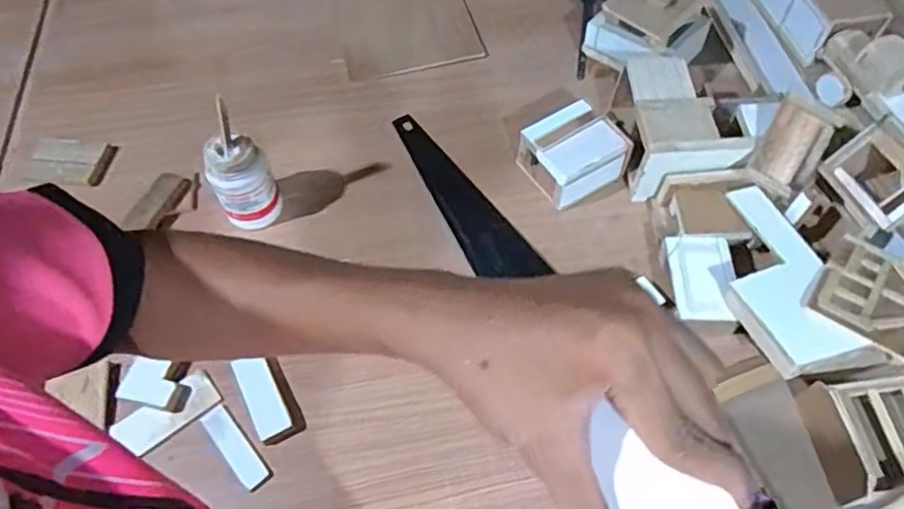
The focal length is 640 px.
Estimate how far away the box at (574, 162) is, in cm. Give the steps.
Endpoints: (529, 177), (619, 128)
Actual span ≈ 14.8 cm
Apparent span = √((619 - 529)² + (177 - 128)²) = 102 px
Distance from the camera = focal length × actual span / apparent span = 640 × 14.8 / 102 = 92.9 cm
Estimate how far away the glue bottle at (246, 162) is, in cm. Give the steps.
Endpoints: (215, 97), (280, 215)
Actual span ≈ 17.9 cm
Apparent span = √((280 - 215)² + (215 - 97)²) = 135 px
Distance from the camera = focal length × actual span / apparent span = 640 × 17.9 / 135 = 84.9 cm
